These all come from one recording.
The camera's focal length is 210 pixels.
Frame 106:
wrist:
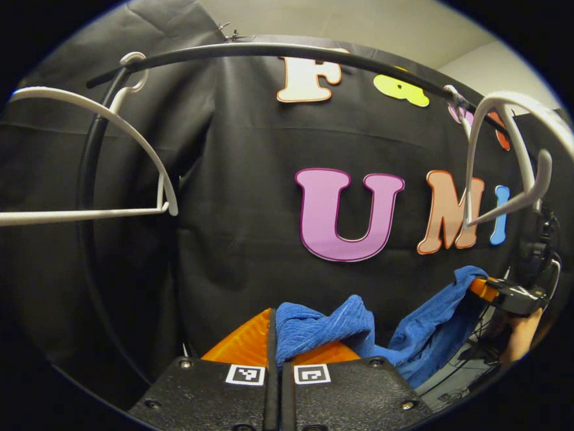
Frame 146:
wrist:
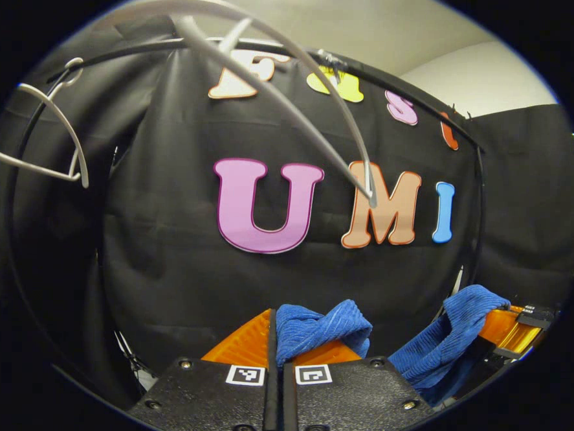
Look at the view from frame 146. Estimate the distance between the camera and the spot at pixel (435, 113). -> Its depth is about 25.4 cm.
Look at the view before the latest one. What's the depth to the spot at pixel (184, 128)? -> Close to 42.4 cm.
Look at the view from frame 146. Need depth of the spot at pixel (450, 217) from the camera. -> 67.1 cm or so.
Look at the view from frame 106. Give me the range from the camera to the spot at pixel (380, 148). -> It's about 53.4 cm away.
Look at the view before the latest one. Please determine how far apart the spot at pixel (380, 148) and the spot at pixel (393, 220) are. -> Straight line: 23.8 cm.
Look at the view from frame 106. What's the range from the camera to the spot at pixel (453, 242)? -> Roughly 52.9 cm from the viewpoint.
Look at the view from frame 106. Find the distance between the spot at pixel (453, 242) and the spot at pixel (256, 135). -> 74.1 cm
